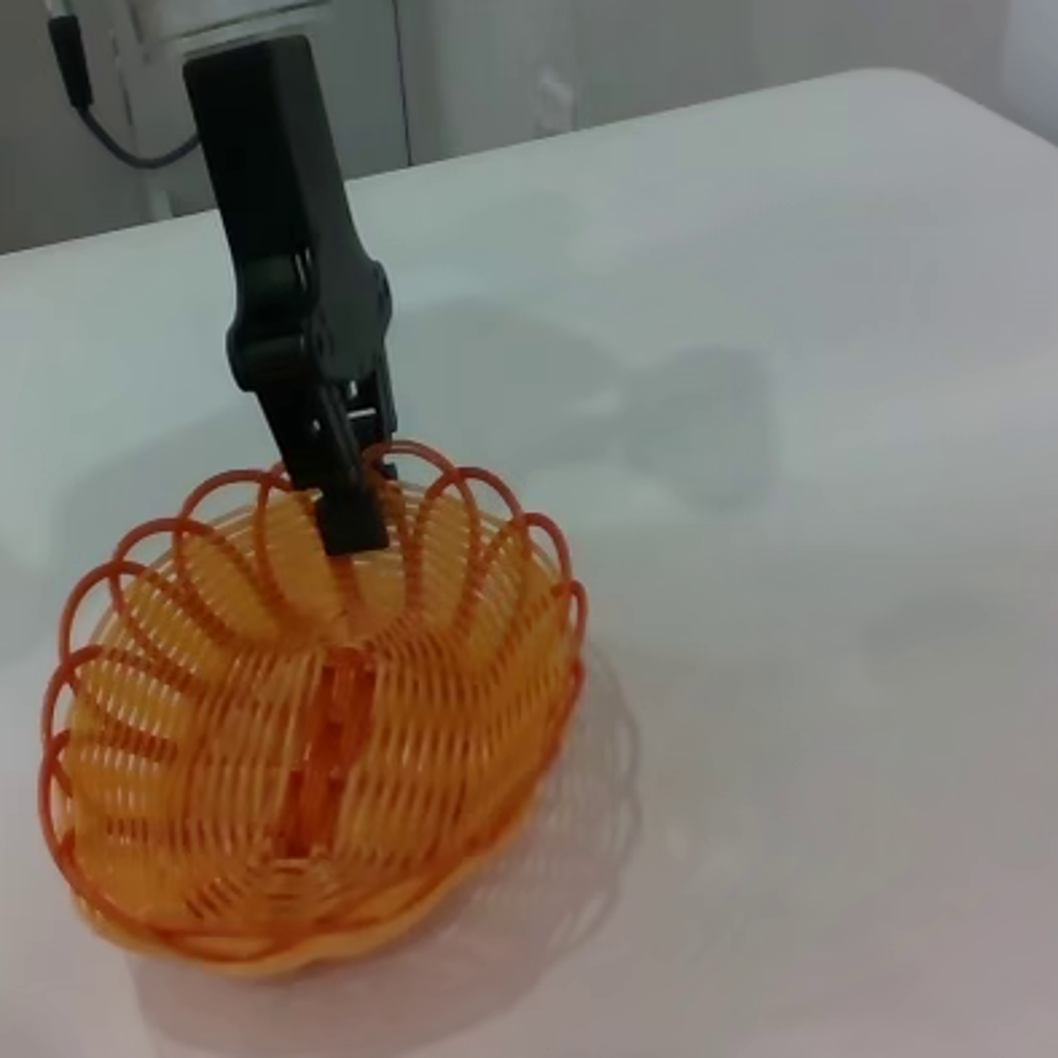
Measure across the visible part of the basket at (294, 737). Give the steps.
Actual span ≈ 14.7 cm
Edges: (44, 762), (580, 663)
Span in pixels = √((580 - 44)² + (762 - 663)²) = 545 px
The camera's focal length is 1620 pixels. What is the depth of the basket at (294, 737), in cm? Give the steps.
Depth = focal length · actual span / span in pixels = 1620 · 14.7 / 545 = 43.7 cm
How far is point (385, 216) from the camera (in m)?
0.766
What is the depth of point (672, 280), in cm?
69.1
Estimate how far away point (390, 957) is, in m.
0.409
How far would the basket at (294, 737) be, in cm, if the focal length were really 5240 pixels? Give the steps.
Depth = focal length · actual span / span in pixels = 5240 · 14.7 / 545 = 141.3 cm
